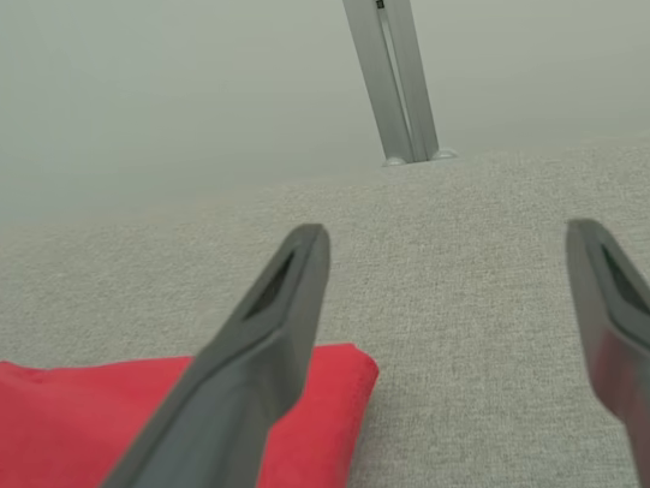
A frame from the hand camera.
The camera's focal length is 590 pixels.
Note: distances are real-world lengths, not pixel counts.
**Question:** What is the distance between point (x=356, y=237) and point (x=637, y=4), measured point to point?
**Answer:** 47.5 centimeters

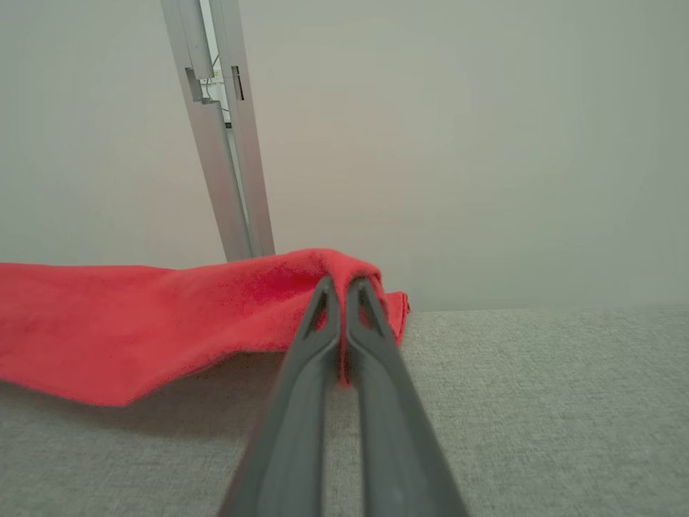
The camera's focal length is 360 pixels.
**Question:** What is the distance between point (x=259, y=194) and point (x=494, y=380), measured point to point?
**Answer:** 37.0 centimeters

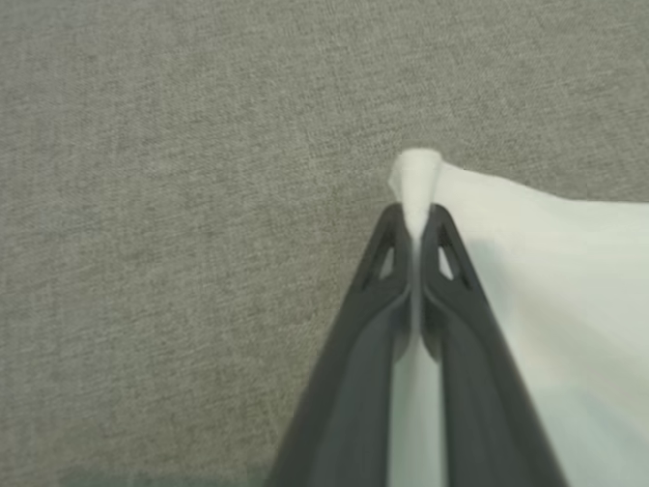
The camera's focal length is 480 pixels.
**Question:** What is the distance between the white sleeve at pixel (x=634, y=275) and point (x=594, y=61), measured point to point?
**Answer:** 6.9 centimeters

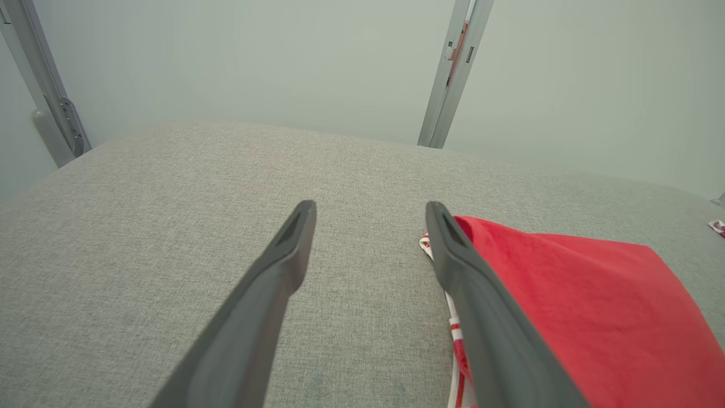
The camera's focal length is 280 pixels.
**Question:** What is the distance between point (x=384, y=98) and the garment at pixel (x=589, y=317), measured point to point?
**Answer:** 62.1 centimeters

